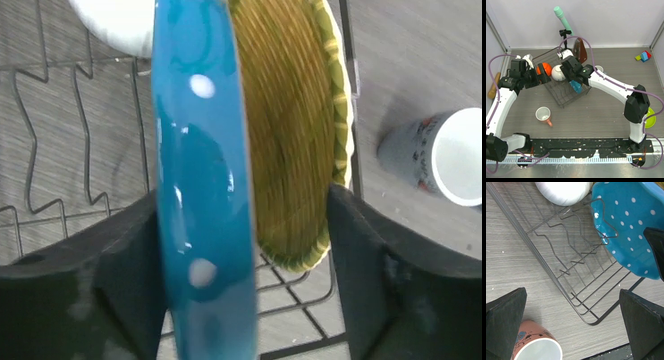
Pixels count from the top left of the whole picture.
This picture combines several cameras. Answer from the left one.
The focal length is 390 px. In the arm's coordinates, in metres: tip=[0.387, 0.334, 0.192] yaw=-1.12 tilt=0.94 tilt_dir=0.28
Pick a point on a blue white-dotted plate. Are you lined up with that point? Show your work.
Blue white-dotted plate: pixel (200, 199)
Spot straight below the gripper: (210, 176)
Offset right in the image ≈ -0.023 m
Offset up in the image ≈ 0.000 m
Image right, in the arm's axes = (cos(yaw), sin(yaw)) = (cos(-1.12), sin(-1.12)) = (0.436, -0.900)
Image up, in the arm's axes = (-sin(yaw), cos(yaw)) = (0.900, 0.436)
Move = offset right * image right + offset up * image up = -0.023 * (0.436, -0.900) + 0.000 * (0.900, 0.436) = (-0.010, 0.021) m
Goal = tip + move = (0.387, 0.334) + (-0.010, 0.021) = (0.377, 0.355) m
Length of the move = sqrt((-0.010)^2 + 0.021^2) = 0.023 m
Lined up (within 0.02 m)? 0.023 >= 0.02, so no
